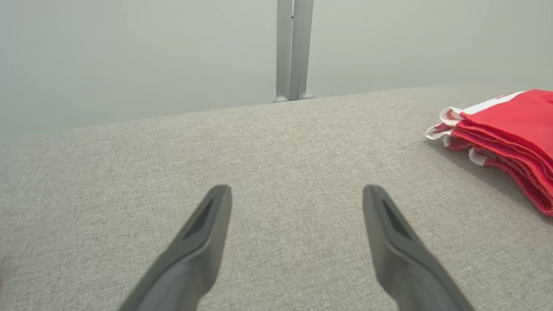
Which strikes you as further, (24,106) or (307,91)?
(307,91)

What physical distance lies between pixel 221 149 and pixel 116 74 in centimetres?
40.8

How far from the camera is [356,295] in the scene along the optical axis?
189 mm

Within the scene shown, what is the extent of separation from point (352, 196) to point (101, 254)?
7.26 inches

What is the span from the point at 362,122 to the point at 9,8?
0.560 meters

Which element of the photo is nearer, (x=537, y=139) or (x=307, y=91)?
(x=537, y=139)

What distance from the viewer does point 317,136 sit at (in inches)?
13.42

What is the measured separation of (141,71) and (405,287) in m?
0.650

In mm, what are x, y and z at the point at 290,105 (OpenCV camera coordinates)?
(18, -64, 428)

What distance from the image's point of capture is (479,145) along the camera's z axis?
0.284 metres

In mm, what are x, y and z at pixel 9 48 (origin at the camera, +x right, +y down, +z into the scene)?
(-433, -173, 539)

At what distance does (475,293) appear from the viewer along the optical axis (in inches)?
7.57

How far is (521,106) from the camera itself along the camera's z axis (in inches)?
12.28

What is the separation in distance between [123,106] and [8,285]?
0.512m

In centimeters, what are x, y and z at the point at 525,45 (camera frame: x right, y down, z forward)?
(69.6, -30.9, 90.1)

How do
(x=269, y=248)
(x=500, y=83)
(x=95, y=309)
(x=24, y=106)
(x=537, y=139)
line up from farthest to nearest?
(x=24, y=106), (x=500, y=83), (x=537, y=139), (x=269, y=248), (x=95, y=309)

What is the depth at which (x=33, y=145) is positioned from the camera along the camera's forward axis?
0.332m

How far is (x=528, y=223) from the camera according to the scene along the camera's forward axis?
242 mm

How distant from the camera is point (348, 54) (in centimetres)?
76.2

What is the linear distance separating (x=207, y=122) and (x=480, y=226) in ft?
0.941

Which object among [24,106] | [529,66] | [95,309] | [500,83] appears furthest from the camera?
[529,66]

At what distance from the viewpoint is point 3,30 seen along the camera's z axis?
52.3 centimetres

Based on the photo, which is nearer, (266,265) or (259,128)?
(266,265)
